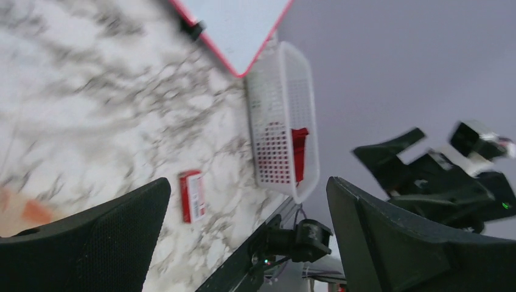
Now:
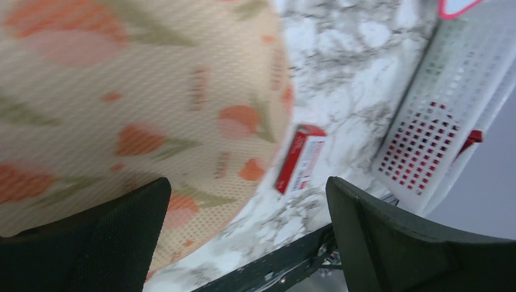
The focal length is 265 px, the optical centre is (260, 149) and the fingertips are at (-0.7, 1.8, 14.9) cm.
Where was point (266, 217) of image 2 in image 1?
[189, 247]
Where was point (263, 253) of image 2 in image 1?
[203, 278]
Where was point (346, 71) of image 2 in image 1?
[195, 129]
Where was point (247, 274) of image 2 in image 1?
out of view
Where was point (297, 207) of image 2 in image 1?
[212, 231]
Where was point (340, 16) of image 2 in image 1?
[172, 102]
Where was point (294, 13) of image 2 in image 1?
[140, 113]
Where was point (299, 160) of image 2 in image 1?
[190, 195]
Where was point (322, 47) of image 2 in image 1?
[169, 122]
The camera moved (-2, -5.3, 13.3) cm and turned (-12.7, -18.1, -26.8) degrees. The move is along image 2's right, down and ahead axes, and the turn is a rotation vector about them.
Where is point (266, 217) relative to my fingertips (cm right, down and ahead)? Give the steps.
Match in image 1: (189, 247)
Lens distortion: small
With the camera's turn undone = (189, 247) rotated by (12.7, 18.1, 26.8) degrees = (253, 163)
Disparity in y = 163 - 217 = -54 px
Pixels from centre = 163 - 149 = 14 px
Depth = (focal length · move down - pixels from centre · move ahead) / disparity = (265 · (-5.3) - 14 · 13.3) / (-54) = (-1404.5 - 186.2) / (-54) = -1590.7 / (-54) = 29.5 cm
Right of the camera = (x - centre x) · depth / focal length = (266 - 260) · 29.5 / 265 = 0.7 cm
Down from the camera = (y - centre y) · depth / focal length = (217 - 149) · 29.5 / 265 = 7.6 cm
From the fingertips = (right, down, depth) - fingertips = (0.7, 7.6, 29.5) - (-0.7, 1.8, 14.9) = (1.4, 5.8, 14.6) cm
Is that point where the fingertips would close? no
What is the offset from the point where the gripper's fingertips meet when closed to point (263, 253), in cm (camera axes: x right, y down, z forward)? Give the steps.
Match in image 1: (203, 278)
Lens distortion: small
With the camera's turn undone = (203, 278) rotated by (12.7, 18.1, 26.8) degrees = (252, 193)
Disparity in y = 193 - 253 = -60 px
Pixels from centre = 193 - 149 = 44 px
Depth = (focal length · move down - pixels from centre · move ahead) / disparity = (265 · (-5.3) - 44 · 13.3) / (-60) = (-1404.5 - 585.2) / (-60) = -1989.7 / (-60) = 33.2 cm
Right of the camera = (x - centre x) · depth / focal length = (263 - 260) · 33.2 / 265 = 0.4 cm
Down from the camera = (y - centre y) · depth / focal length = (253 - 149) · 33.2 / 265 = 13.0 cm
From the fingertips = (right, down, depth) - fingertips = (0.4, 13.0, 33.2) - (-0.7, 1.8, 14.9) = (1.1, 11.2, 18.3) cm
Is that point where the fingertips would close? no
